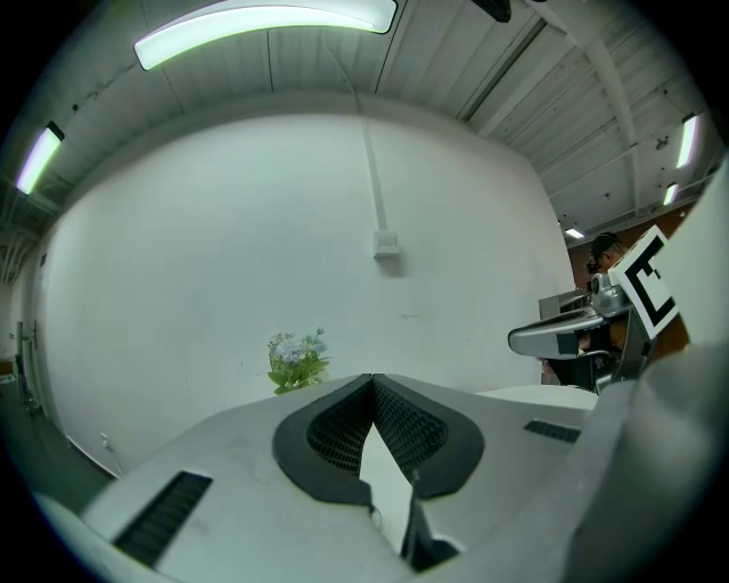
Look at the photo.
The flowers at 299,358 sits 33 centimetres from the camera.
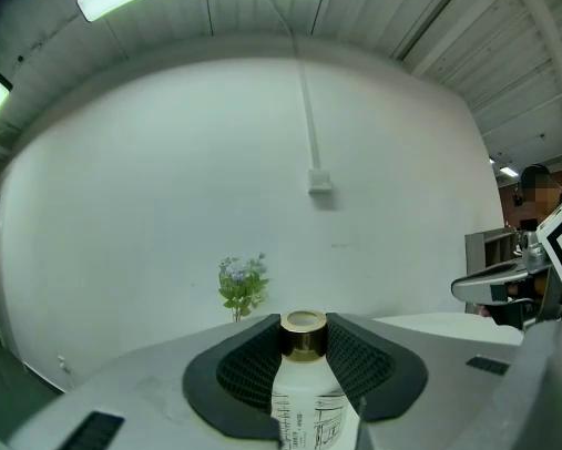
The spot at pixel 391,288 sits 61 centimetres from the camera.
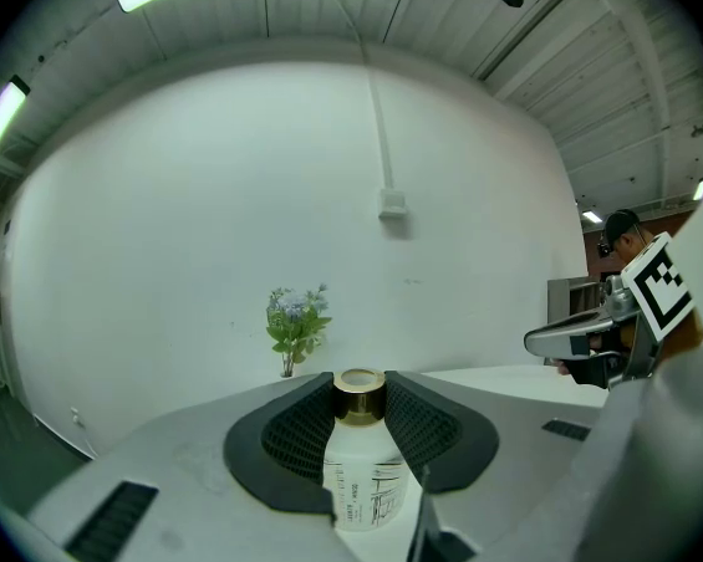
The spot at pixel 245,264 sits 51 centimetres from the camera.
